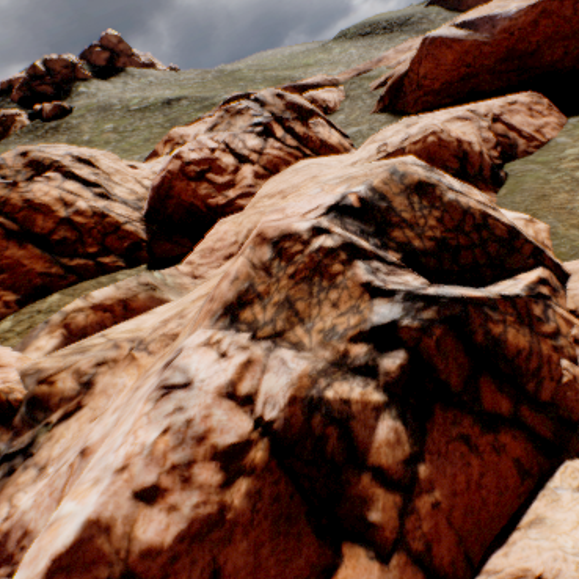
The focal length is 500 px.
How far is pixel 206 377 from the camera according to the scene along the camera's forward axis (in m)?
9.73

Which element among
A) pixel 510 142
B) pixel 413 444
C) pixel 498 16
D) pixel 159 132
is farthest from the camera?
pixel 159 132

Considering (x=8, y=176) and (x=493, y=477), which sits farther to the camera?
(x=8, y=176)

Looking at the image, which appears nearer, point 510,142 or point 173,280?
point 173,280

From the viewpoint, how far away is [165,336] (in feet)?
50.9

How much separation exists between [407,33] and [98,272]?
199 ft

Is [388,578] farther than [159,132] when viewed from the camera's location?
No

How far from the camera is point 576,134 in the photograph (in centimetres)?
2772

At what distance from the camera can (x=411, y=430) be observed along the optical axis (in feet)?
28.4

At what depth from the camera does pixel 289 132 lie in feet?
106

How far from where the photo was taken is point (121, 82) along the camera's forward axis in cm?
7708

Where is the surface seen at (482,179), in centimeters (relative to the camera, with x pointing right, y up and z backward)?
(956, 545, -2387)

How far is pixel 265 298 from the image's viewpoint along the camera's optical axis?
11.0 meters

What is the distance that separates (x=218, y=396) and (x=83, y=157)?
96.5ft

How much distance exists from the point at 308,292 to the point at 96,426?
22.1ft

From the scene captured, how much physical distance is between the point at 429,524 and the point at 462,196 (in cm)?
845

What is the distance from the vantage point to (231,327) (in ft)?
36.6

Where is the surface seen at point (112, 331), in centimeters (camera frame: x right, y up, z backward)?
(-653, -152, -1939)

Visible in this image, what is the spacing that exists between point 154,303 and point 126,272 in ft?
21.8

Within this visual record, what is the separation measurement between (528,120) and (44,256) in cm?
2862

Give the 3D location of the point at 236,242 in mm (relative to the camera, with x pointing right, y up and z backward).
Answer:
(-2544, 2369, -24835)

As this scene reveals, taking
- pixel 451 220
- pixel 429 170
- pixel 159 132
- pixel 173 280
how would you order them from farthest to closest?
pixel 159 132 > pixel 173 280 > pixel 429 170 > pixel 451 220

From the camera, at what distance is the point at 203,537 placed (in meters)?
7.89
